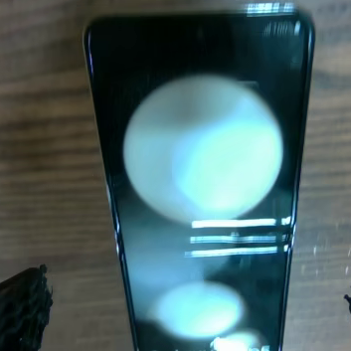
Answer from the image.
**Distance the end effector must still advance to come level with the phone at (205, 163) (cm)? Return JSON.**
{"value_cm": 3.8}

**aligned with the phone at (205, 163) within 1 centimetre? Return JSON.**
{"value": false}

